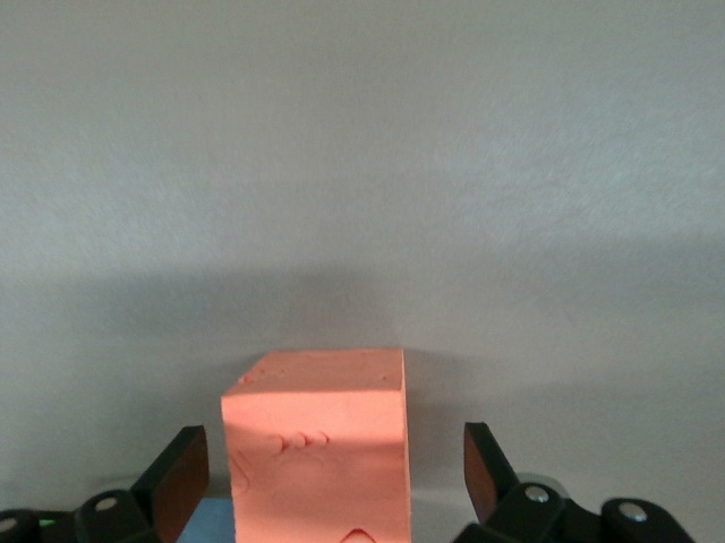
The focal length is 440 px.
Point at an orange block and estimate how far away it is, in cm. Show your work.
Location: (315, 427)
Edge pixels: (228, 450), (407, 445)
Size in pixels = √((407 - 228)² + (450 - 445)²) = 179 px
Real size ≈ 5.8 cm
Distance from the camera = focal length × real size / size in pixels = 440 × 5.8 / 179 = 14.3 cm
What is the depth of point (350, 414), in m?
0.137
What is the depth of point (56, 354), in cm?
21.1
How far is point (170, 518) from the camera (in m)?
0.120
